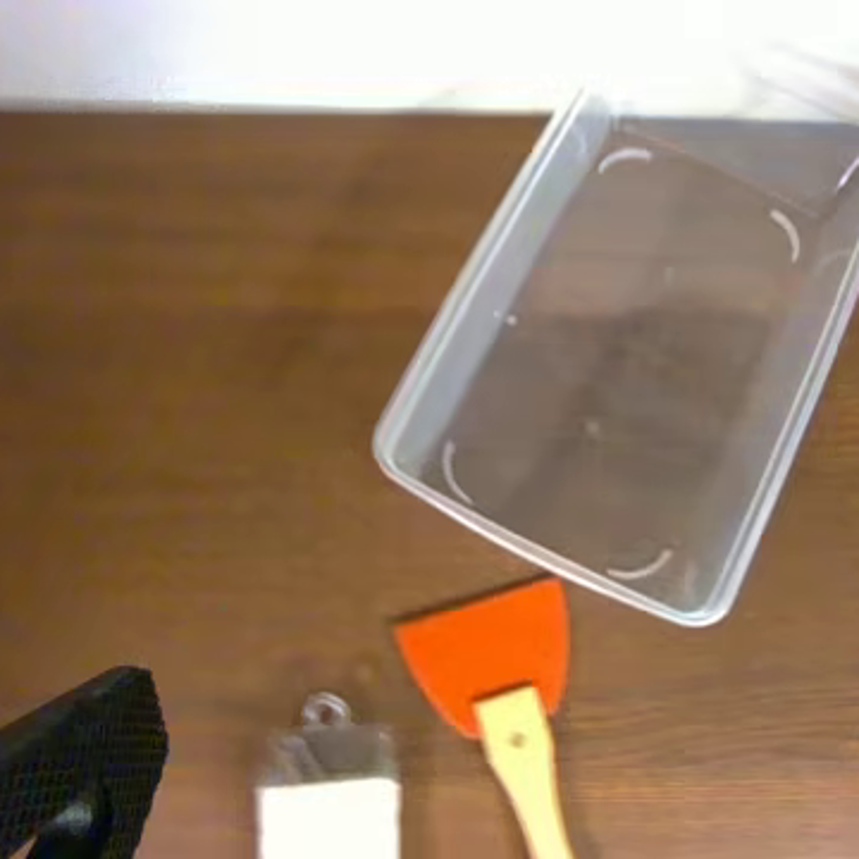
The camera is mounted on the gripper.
* **fingertip offset to the pale wooden handle:** 1.1 cm left, then 25.2 cm down, then 23.4 cm forward
* **the container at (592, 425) along-axis offset from fingertips:** 36.4 cm
* **required lateral move for the spatula:** left
* **the container offset left or right of the fingertips:** 3.5 cm right
* **remaining gripper advance to the spatula:** 26.9 cm
